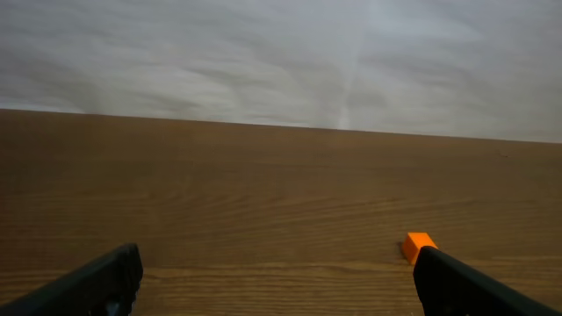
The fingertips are 17.8 cm off the table.
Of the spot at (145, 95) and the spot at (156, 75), the spot at (156, 75) is higher.
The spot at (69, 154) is 0.0 cm above the table.
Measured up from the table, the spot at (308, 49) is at 17.2 cm.
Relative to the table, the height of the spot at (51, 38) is 14.5 cm.
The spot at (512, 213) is 0.0 cm above the table.
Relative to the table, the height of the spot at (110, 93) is 4.8 cm.
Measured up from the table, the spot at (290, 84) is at 9.7 cm.
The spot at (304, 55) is 15.8 cm above the table.
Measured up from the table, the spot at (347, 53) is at 17.2 cm.
